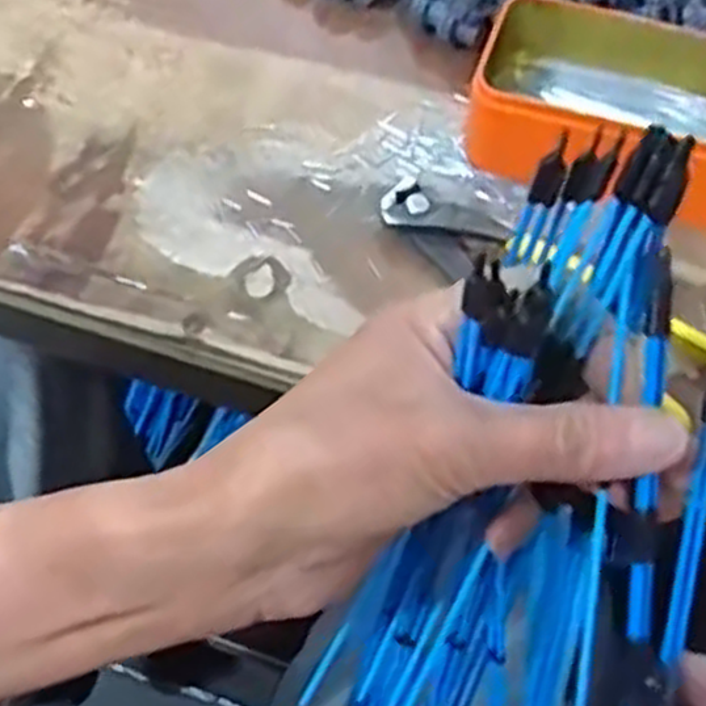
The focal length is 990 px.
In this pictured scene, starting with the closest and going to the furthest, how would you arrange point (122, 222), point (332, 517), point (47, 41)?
point (332, 517) → point (122, 222) → point (47, 41)

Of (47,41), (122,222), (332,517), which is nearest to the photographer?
(332,517)

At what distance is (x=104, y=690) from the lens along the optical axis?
1.013m

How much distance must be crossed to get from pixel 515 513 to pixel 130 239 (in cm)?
24.0

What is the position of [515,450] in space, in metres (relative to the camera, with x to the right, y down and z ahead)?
(0.041, 0.025, 0.247)

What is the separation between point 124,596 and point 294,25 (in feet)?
1.157

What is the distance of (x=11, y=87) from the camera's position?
49.2 cm

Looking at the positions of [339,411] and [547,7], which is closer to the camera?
[339,411]

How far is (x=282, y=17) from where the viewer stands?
519 millimetres

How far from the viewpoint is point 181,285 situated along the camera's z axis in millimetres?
434

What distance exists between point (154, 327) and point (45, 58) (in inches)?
6.93

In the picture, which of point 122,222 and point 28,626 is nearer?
point 28,626

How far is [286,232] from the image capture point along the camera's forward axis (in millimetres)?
449

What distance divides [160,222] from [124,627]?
0.232 metres

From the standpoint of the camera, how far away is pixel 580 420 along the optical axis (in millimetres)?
252

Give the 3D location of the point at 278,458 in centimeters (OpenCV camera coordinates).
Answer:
(-1.8, 2.6, 24.3)

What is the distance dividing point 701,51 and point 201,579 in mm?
354

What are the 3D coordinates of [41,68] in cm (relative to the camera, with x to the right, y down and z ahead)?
(-15.6, -14.2, 50.1)

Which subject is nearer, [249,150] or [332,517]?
[332,517]

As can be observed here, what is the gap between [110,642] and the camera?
266 millimetres

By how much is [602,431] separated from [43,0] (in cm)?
41.1

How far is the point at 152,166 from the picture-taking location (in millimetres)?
467

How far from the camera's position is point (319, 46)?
0.511 meters
